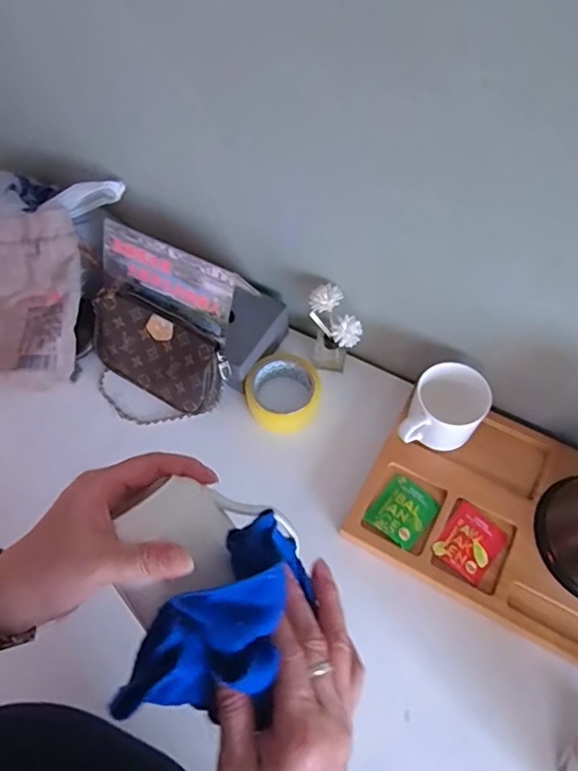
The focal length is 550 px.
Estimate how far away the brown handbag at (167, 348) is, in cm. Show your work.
Endpoints: (145, 297), (145, 424)
Actual size ~ 16.6 cm
Size in the image = 424 - 297 = 127 px
Distance from the camera = focal length * actual size / size in the image = 550 * 16.6 / 127 = 71.9 cm
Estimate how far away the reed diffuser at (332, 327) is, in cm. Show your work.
Endpoints: (330, 282), (338, 372)
Actual size ~ 11.6 cm
Size in the image = sqrt((338 - 330)**2 + (372 - 282)**2) = 90 px
Distance from the camera = focal length * actual size / size in the image = 550 * 11.6 / 90 = 70.9 cm
